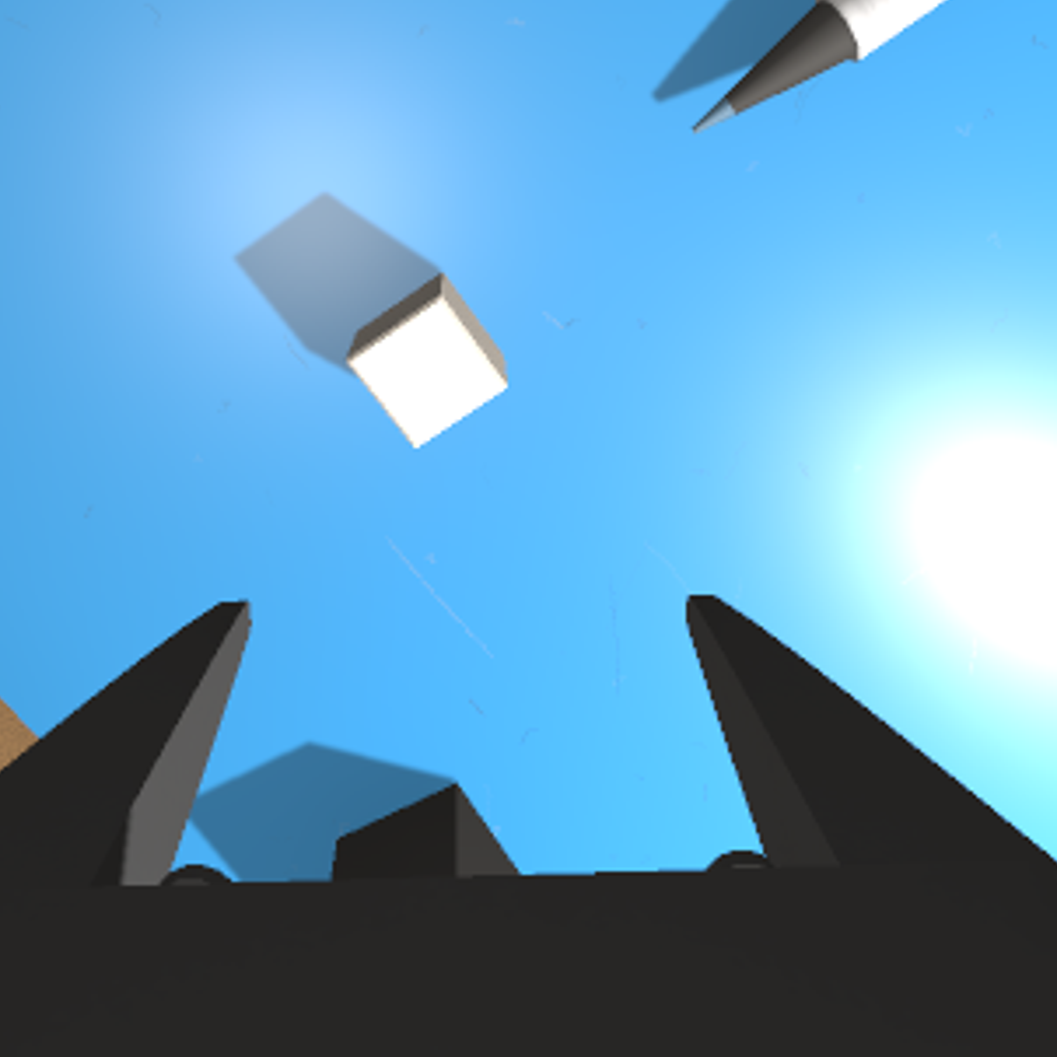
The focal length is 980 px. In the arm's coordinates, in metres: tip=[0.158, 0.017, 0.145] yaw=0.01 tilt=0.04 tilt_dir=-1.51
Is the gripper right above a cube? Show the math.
Cube: at (428, 362)
Spot straight below the gripper: (469, 392)
Offset right in the picture ≈ -0.009 m
Offset up in the picture ≈ 0.007 m
Picture right, in the arm's axes = (cos(yaw), sin(yaw)) = (cos(0.01), sin(0.01)) = (1.000, 0.010)
Picture up, in the arm's axes = (-sin(yaw), cos(yaw)) = (-0.010, 1.000)
Move = offset right * picture right + offset up * picture up = -0.009 * (1.000, 0.010) + 0.007 * (-0.010, 1.000) = (-0.009, 0.007) m
Goal = tip + move = (0.158, 0.017) + (-0.009, 0.007) = (0.149, 0.024) m
Length of the move = sqrt((-0.009)^2 + 0.007^2) = 0.011 m
Lined up (within 0.02 m)? 0.011 < 0.02, so yes
